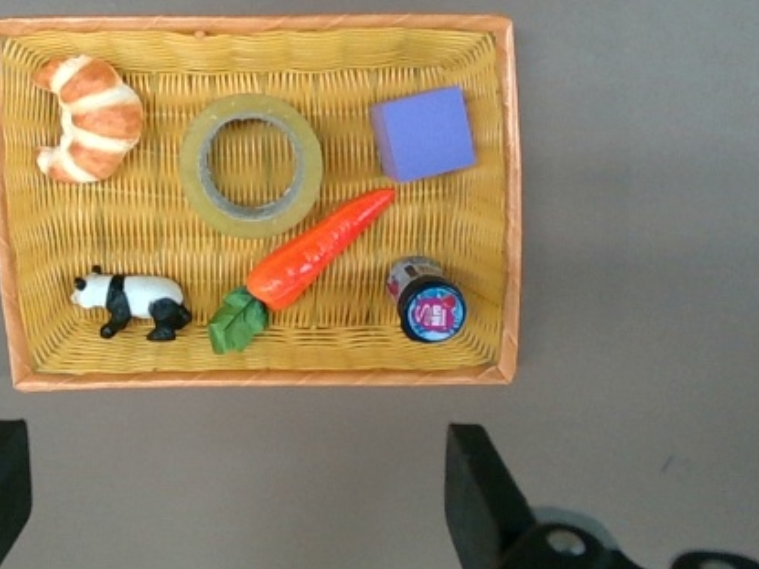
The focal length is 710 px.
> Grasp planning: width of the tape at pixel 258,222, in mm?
Around 109 millimeters.
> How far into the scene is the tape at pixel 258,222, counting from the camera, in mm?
Around 551 millimeters.
